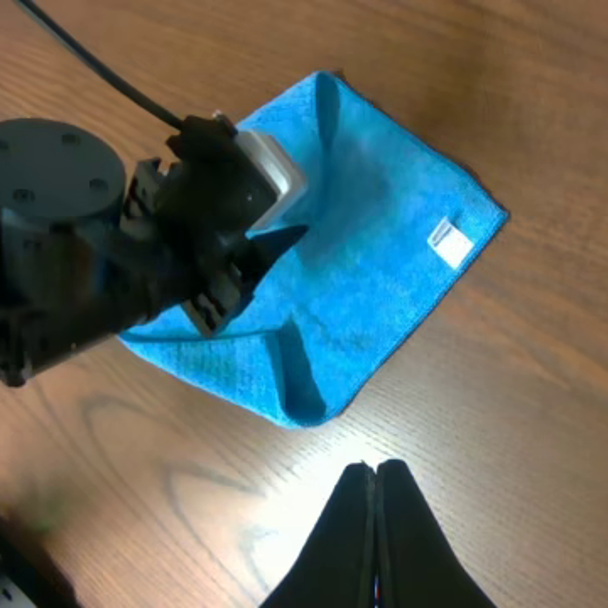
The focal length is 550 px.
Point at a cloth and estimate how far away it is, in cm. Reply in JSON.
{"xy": [348, 293], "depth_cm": 40.6}
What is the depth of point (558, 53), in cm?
35.6
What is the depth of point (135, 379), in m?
0.492
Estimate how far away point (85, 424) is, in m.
0.517
